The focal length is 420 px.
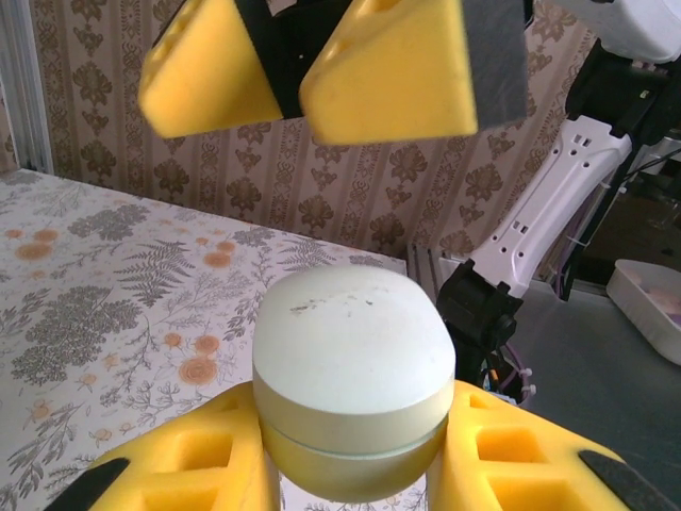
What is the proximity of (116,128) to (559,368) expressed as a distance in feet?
2.762

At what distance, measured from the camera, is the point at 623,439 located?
20.20 inches

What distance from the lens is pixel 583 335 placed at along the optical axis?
685mm

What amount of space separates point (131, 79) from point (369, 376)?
800mm

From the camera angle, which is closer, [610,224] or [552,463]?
[552,463]

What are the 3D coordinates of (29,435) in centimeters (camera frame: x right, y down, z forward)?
(-27.4, 15.6, 35.7)

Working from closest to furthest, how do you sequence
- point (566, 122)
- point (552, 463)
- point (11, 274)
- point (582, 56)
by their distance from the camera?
1. point (552, 463)
2. point (566, 122)
3. point (11, 274)
4. point (582, 56)

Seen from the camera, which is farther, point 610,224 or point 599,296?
point 610,224

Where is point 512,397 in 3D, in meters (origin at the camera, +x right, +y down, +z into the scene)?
(0.218, 0.183, 0.534)

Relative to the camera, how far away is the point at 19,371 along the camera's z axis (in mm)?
406

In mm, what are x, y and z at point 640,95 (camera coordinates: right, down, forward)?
(280, -152, 388)

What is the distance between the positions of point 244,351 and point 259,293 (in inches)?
4.55

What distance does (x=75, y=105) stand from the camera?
73.3 centimetres

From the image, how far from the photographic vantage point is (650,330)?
0.696 meters

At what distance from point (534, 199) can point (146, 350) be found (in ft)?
1.500

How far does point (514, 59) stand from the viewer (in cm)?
10.5

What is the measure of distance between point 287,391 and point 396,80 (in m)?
0.067

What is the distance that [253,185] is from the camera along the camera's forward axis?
781 millimetres

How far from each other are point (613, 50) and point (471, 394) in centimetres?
42.6

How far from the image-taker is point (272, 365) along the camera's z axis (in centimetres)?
7.2

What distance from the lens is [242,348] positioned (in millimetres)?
498

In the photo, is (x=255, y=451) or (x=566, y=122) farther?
(x=566, y=122)

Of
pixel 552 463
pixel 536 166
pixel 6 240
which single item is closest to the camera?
pixel 552 463
